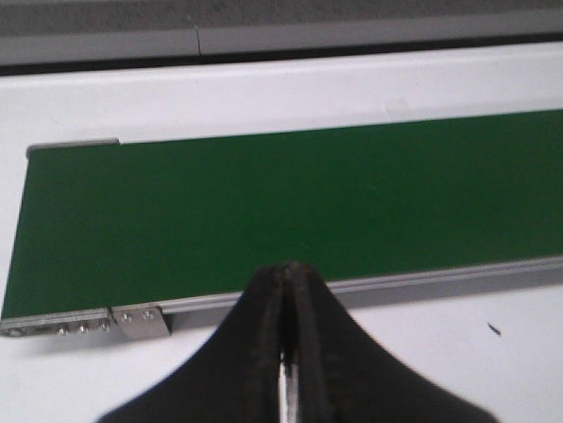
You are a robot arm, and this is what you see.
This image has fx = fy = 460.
Query: The surface at (320,243) vs the surface at (174,88): is the first one nearer the camera?
(a) No
(b) Yes
Result: b
Query: Estimate how far from the lens the surface at (260,291) is.
(a) 4 inches
(b) 8 inches
Result: a
Query: Range to the surface at (130,213)?
(a) 8 inches
(b) 15 inches
Result: b
Query: how far away is the surface at (5,25) from the camera in this shot
(a) 29 inches
(b) 19 inches
Result: b
Query: The surface at (174,88) from the surface at (5,25), distance?
(a) 13 inches
(b) 7 inches
Result: b
Query: What distance separates the surface at (412,243) from the camera?
(a) 15 inches
(b) 7 inches
(c) 32 inches
Result: a
Query: At what distance from the camera does the surface at (449,293) appear?
(a) 17 inches
(b) 122 inches
(c) 63 inches
(d) 33 inches
Result: a
Query: How far from the surface at (449,293) is the surface at (130,213)?
(a) 11 inches
(b) 17 inches
Result: a
